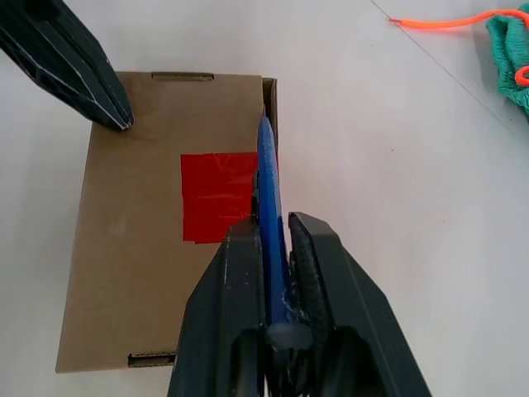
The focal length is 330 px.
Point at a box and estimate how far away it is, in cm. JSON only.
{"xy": [135, 275], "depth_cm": 12.4}
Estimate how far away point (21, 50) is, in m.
0.12
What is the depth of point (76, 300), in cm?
11.8
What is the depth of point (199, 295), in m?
0.06
